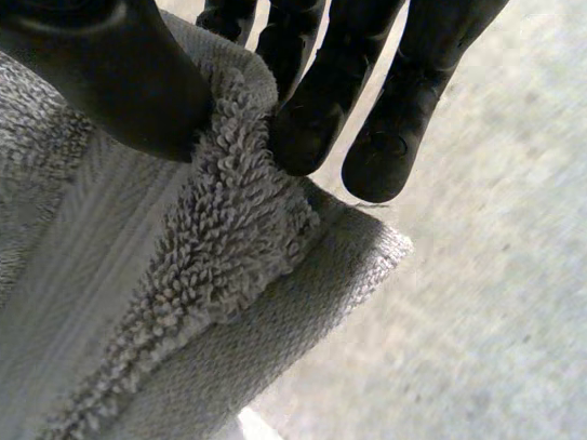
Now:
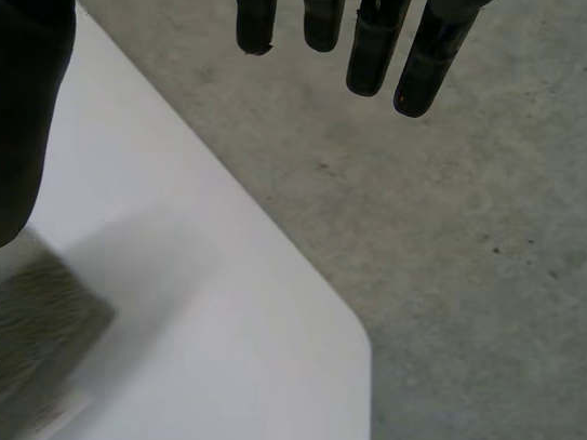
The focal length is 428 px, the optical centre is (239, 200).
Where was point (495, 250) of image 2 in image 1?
[418, 398]
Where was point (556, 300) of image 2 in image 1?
[479, 439]
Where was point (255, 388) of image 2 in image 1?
out of view
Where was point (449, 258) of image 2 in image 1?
[382, 411]
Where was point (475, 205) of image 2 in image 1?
[390, 362]
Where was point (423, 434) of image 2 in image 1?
out of view
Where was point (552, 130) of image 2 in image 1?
[430, 295]
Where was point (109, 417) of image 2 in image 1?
out of view
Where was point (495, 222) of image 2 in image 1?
[410, 374]
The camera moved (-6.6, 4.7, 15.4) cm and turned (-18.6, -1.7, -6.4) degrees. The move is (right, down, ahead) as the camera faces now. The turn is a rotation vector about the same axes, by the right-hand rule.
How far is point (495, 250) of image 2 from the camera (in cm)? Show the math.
Match in image 1: (418, 398)
Lens distortion: small
Corrected for the turn = (418, 398) rotated by (18.6, 1.7, 6.4) degrees = (401, 265)
Disparity in x = 401 − 495 = -94 px
Pixels from centre = 401 − 239 = 162 px
Depth = (focal length × move right − pixels from centre × move ahead) ÷ disparity = (428 × (-6.6) − 162 × 15.4) ÷ (-94) = (-2824.8 − 2494.8) ÷ (-94) = -5319.6 ÷ (-94) = 56.6 cm
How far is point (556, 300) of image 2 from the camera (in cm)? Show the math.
Match in image 1: (479, 439)
Lens distortion: small
Corrected for the turn = (479, 439) rotated by (18.6, 1.7, 6.4) degrees = (448, 304)
Disparity in x = 448 − 556 = -108 px
Pixels from centre = 448 − 239 = 209 px
Depth = (focal length × move right − pixels from centre × move ahead) ÷ disparity = (428 × (-6.6) − 209 × 15.4) ÷ (-108) = (-2824.8 − 3218.6) ÷ (-108) = -6043.4 ÷ (-108) = 56.0 cm
